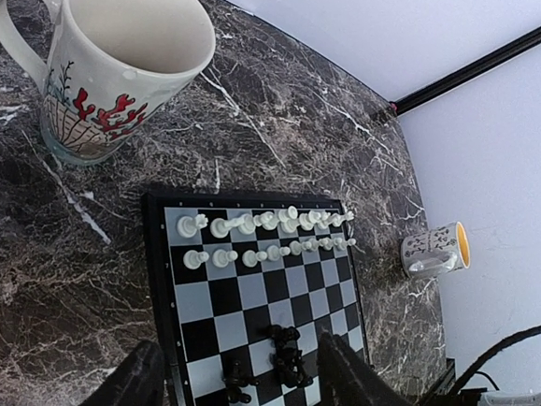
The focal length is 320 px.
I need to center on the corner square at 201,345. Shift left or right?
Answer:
Left.
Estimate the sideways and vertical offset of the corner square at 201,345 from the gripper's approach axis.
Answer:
3.0 cm left, 13.0 cm down.
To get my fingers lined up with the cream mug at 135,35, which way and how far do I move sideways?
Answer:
7.4 cm left.
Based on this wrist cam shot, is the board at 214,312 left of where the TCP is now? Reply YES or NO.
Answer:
YES.
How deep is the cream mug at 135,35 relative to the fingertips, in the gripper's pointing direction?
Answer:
~16.8 cm.
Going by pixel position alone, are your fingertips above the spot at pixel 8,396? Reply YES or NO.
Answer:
YES.
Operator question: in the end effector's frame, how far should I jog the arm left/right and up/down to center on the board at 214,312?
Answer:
2.0 cm left, 11.6 cm down.
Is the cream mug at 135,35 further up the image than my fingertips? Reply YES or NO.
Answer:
YES.
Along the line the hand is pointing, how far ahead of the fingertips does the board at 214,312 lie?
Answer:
~12.7 cm.
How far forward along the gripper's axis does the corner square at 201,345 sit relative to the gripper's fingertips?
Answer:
~10.1 cm.
